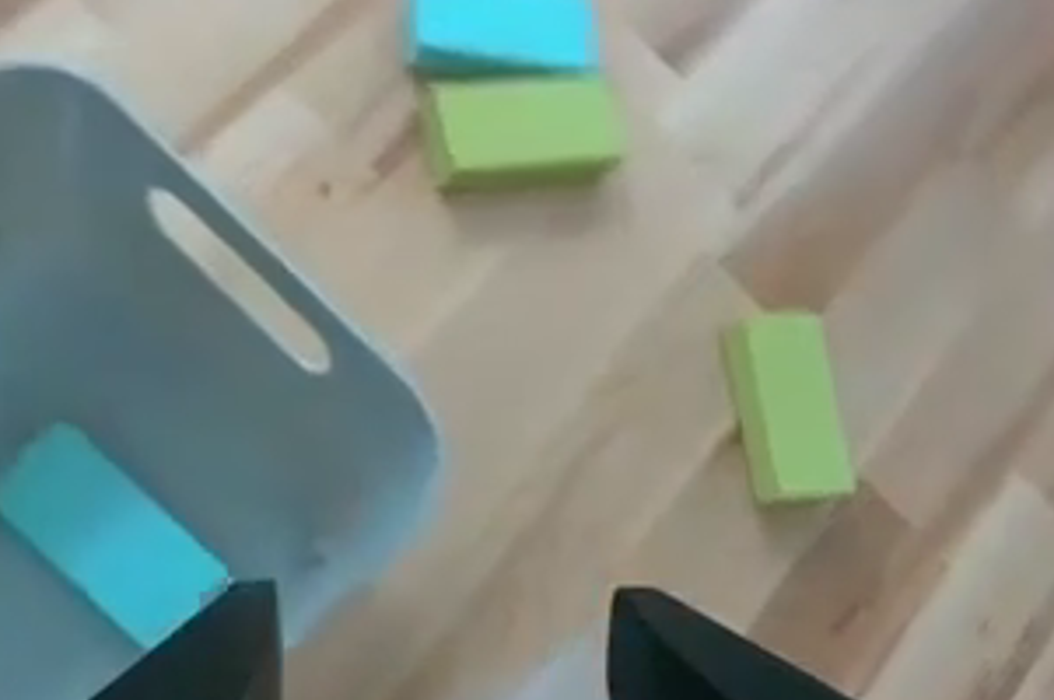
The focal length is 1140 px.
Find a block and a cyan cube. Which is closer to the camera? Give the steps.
Block: pixel (106, 537), depth: about 29.2 cm
Cyan cube: pixel (488, 22), depth: about 36.2 cm
Comparison: 29.2 < 36.2
Answer: block
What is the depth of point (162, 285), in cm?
29.5
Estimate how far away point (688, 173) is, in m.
0.389
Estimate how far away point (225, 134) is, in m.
0.345
